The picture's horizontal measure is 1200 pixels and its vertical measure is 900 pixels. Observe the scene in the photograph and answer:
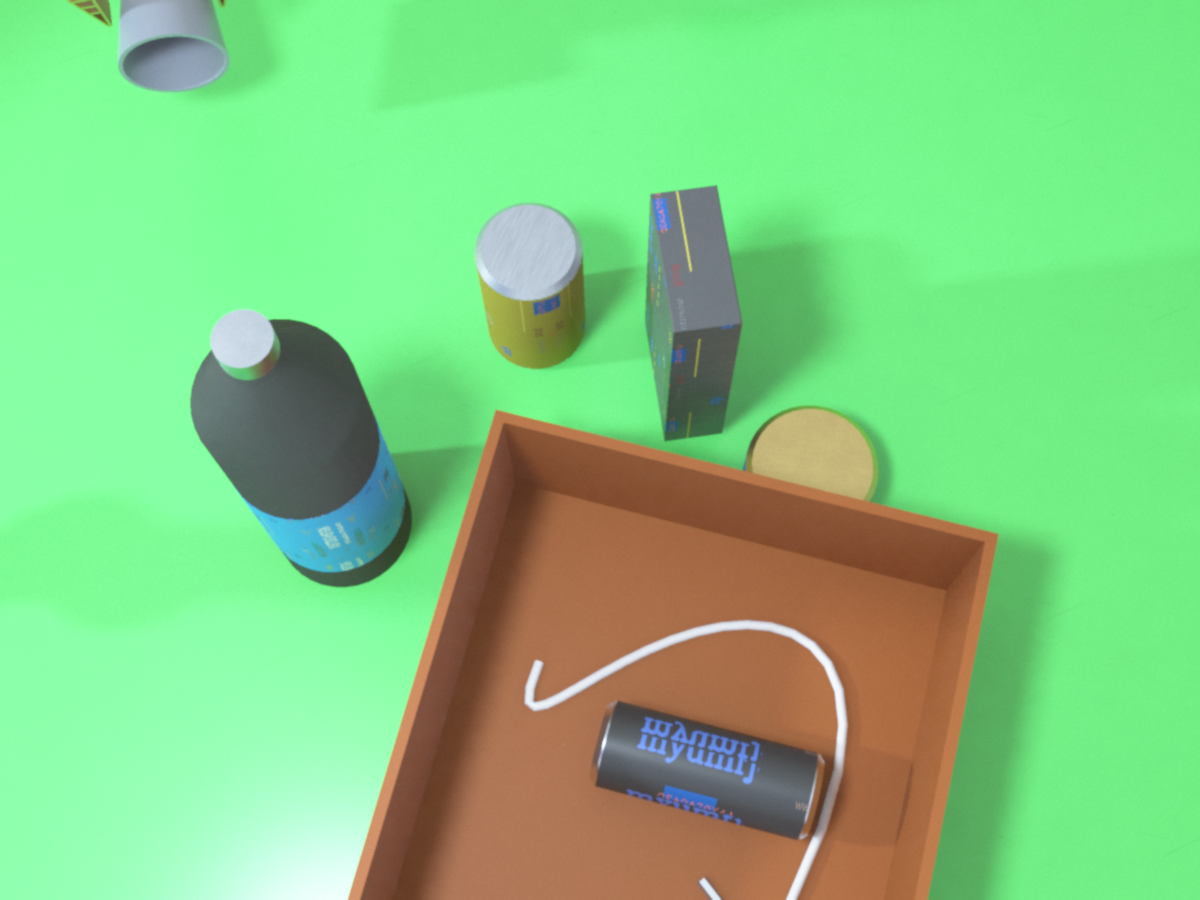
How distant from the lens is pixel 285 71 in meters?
1.182

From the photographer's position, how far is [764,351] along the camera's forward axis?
3.638 feet

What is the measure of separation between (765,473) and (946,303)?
18.9 cm

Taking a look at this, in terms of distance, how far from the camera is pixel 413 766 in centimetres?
94.9

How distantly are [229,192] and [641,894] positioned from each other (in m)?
0.554

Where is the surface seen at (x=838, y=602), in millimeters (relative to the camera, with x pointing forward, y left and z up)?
(1050, -152, -97)

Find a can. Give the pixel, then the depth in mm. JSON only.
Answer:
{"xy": [532, 284], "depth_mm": 993}

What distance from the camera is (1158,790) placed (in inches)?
39.88

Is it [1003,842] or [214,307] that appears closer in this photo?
[1003,842]

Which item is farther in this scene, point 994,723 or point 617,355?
point 617,355

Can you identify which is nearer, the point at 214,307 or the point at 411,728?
the point at 411,728

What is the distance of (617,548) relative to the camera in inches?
41.83

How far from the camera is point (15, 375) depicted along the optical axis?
3.637 feet

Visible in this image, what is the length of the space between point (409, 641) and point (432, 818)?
0.113 meters

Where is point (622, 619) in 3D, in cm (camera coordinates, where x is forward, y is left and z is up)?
(104.8, -1.4, -10.8)

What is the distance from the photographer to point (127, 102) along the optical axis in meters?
1.175

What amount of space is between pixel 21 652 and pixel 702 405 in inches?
18.14

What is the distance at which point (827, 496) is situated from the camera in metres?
0.950
